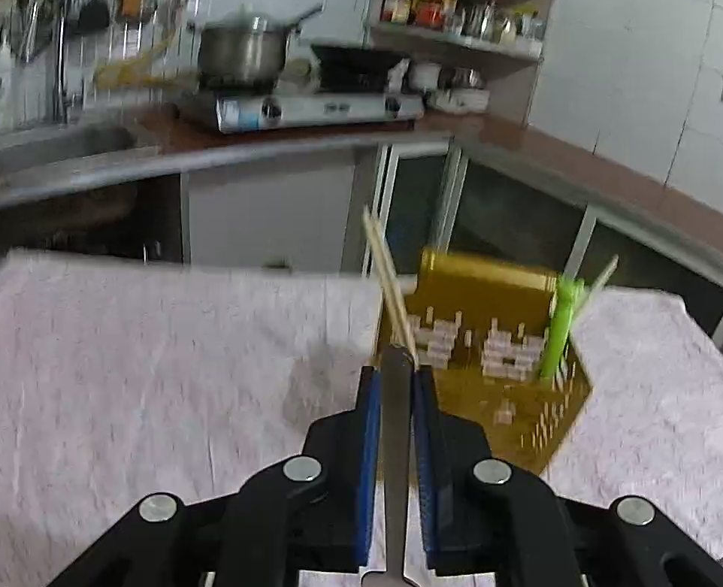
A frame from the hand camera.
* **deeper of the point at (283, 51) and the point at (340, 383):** point at (283, 51)
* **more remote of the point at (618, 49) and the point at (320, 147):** point at (618, 49)
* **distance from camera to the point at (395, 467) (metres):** 0.12
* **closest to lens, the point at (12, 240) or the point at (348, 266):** point at (12, 240)
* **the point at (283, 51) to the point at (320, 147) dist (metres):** 0.30
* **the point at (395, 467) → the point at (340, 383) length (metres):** 0.32
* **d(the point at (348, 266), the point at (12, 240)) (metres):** 1.03
